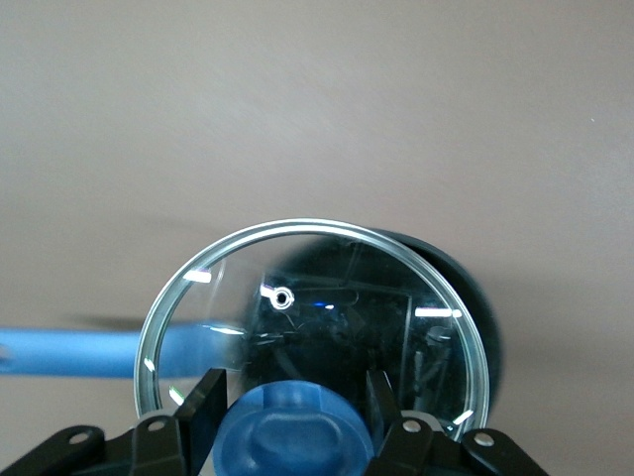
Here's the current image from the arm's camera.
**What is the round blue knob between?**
The two black gripper fingers.

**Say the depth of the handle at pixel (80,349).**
About 240 mm

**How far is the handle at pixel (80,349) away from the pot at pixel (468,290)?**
About 286 mm

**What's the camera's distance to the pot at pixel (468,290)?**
About 318 mm

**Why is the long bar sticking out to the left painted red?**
It's blue, not red.

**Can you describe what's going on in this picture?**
A black gripper is reaching toward a blue knob on a round, clear lid. The lid sits over a dark, round pan-like container with a blue handle extending to the left. Everything rests on a plain greyish-beige surface, with bright light reflections on the lid.

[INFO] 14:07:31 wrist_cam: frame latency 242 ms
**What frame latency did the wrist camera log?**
The wrist camera logged a frame latency of 242 ms.

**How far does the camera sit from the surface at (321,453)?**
About 139 mm

